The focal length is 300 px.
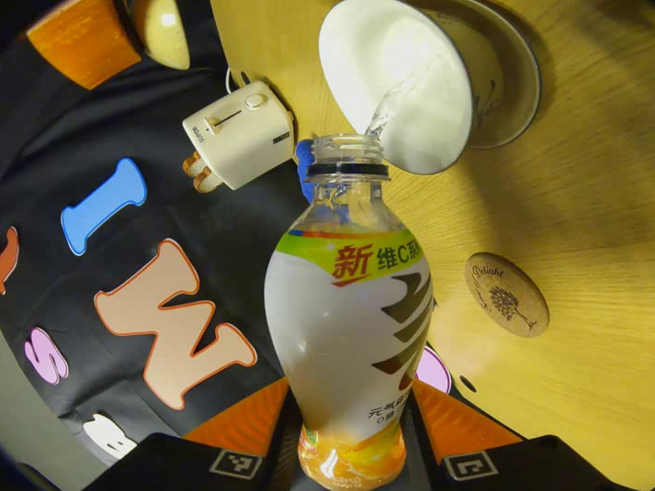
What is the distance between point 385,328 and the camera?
2.99 inches

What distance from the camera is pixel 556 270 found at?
0.540 feet

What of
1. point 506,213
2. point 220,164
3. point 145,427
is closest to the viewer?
point 506,213

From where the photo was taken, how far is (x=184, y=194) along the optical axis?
60.9cm

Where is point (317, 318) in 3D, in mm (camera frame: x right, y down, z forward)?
(-3, 23, 77)

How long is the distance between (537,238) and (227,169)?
1.365ft

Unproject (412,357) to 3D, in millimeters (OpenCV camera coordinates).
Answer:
(27, 40, 84)

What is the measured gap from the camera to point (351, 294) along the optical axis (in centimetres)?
7.6

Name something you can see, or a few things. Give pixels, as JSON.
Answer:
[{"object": "teacup", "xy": [410, 80]}]

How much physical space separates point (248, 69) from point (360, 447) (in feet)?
2.23

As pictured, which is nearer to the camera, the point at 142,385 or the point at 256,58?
the point at 256,58

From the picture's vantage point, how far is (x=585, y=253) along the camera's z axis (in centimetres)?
13.1

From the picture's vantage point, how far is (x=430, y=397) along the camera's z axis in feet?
0.33

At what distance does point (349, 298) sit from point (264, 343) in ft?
1.91

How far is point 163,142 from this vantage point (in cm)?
60.6

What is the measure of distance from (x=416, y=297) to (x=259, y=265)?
559 mm

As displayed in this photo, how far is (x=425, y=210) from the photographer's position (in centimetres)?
30.0

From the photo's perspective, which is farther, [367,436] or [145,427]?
[145,427]
